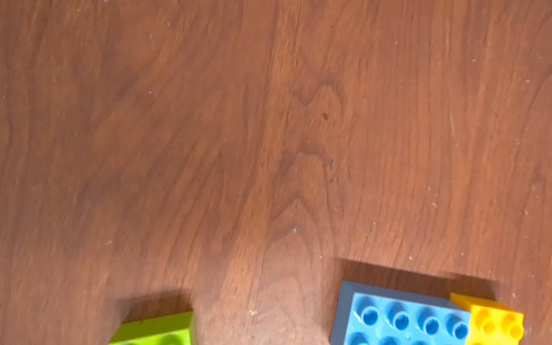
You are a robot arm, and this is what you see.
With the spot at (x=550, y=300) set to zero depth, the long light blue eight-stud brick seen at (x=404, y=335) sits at -29 mm.
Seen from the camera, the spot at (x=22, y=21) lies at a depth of 159 mm.
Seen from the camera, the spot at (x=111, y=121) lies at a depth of 163 mm.
